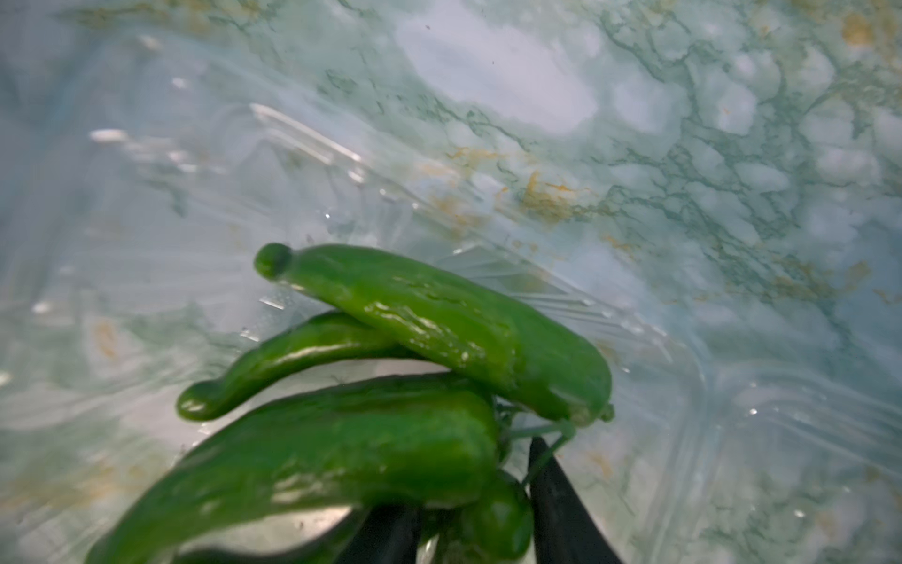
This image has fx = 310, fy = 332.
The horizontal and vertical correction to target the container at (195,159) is 4 in left and 3 in up.
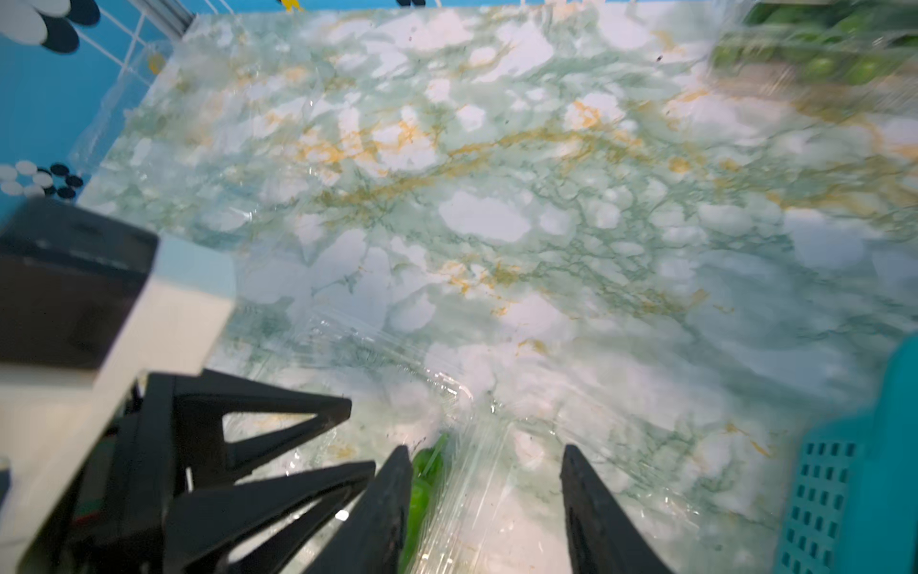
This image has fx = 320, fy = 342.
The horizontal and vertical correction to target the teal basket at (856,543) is 6 in right and 2 in down.
